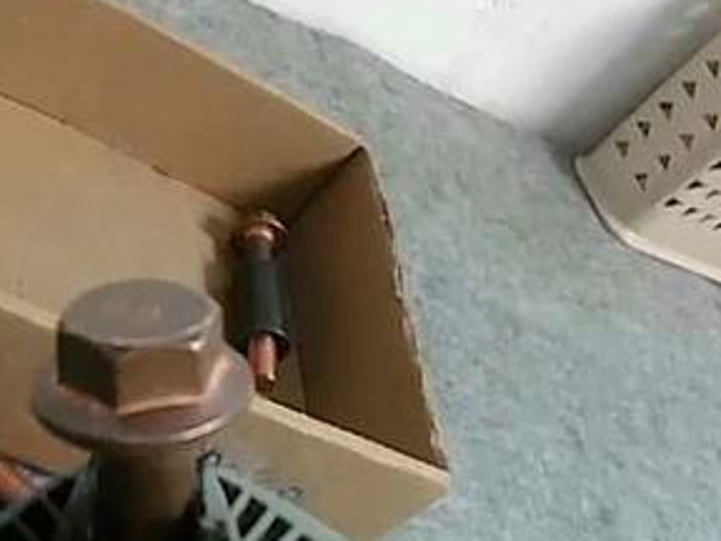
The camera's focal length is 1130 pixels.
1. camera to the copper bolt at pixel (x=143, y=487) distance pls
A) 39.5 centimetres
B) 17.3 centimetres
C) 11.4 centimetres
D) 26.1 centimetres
C) 11.4 centimetres
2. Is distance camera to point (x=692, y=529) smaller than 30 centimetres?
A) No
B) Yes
A) No
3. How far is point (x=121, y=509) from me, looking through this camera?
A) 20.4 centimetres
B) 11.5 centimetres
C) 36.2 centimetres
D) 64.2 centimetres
B) 11.5 centimetres
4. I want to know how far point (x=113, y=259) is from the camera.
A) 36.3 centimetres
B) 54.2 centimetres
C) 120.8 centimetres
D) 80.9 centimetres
A) 36.3 centimetres
